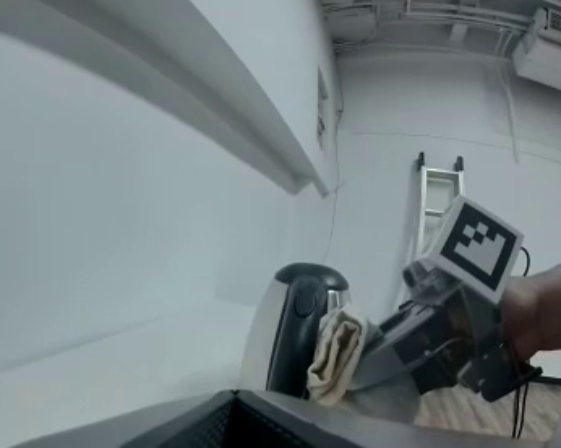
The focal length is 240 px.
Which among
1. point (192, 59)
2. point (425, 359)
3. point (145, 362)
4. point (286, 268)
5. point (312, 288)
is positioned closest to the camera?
point (425, 359)

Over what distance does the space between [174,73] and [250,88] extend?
229 millimetres

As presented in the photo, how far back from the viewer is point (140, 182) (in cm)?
50.0

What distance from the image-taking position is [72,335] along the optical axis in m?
0.331

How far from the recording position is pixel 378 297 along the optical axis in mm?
2035

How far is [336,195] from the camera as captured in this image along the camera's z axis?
2221 millimetres

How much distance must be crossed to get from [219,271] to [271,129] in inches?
24.11

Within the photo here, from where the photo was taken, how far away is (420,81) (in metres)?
2.164

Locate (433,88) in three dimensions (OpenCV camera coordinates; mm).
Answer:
(1459, -1320, 2131)

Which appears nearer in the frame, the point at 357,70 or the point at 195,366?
the point at 195,366

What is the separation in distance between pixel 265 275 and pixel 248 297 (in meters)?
0.195

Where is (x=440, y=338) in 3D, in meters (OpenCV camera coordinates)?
(0.123, 0.079, 0.158)

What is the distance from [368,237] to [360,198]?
1.131ft

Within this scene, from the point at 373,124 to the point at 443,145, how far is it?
0.644m

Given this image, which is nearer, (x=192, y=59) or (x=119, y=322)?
(x=119, y=322)

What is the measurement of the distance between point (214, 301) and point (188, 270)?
18.3cm

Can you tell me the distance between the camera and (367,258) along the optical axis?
209.3cm

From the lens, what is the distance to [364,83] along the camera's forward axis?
2282 mm

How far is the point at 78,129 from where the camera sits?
1.158 ft

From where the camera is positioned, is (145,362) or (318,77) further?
(318,77)

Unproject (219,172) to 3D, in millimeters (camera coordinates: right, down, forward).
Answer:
(-200, -176, 815)

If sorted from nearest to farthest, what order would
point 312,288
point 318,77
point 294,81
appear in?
1. point 312,288
2. point 294,81
3. point 318,77

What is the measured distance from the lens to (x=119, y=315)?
1.453 ft
